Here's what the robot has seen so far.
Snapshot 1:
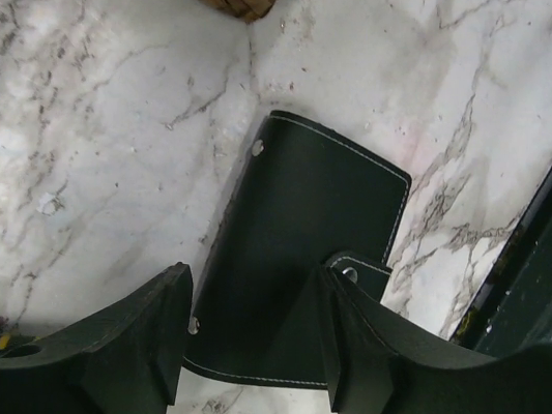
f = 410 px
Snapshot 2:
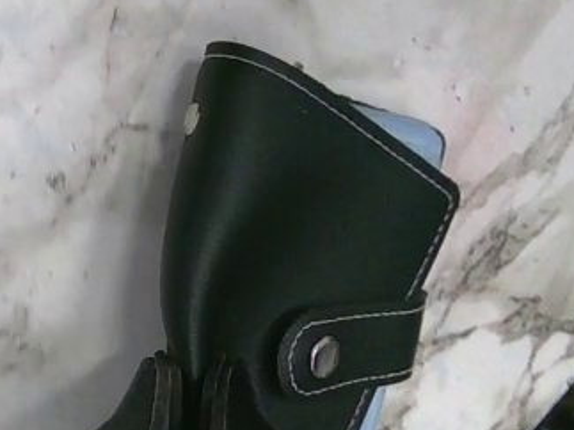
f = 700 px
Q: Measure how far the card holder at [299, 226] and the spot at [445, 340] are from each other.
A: It's about 0.077 m.
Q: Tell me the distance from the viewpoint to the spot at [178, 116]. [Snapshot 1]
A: I'd estimate 0.151 m.
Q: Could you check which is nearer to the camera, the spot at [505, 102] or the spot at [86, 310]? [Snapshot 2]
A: Going with the spot at [86, 310].
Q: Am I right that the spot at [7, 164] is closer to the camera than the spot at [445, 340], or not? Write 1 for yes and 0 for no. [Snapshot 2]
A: 1
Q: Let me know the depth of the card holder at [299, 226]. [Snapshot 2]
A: The camera is 0.150 m from the card holder at [299, 226].
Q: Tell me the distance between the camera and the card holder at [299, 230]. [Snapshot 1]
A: That's 0.158 m.
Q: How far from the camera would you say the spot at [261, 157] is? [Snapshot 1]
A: Its depth is about 0.155 m.
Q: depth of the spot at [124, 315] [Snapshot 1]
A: Somewhere near 0.094 m.
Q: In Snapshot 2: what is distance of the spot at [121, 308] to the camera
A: The camera is 0.156 m from the spot at [121, 308].
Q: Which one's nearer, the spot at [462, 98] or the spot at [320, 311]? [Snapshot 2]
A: The spot at [320, 311] is nearer.
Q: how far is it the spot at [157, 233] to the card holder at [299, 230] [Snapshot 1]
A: approx 0.054 m
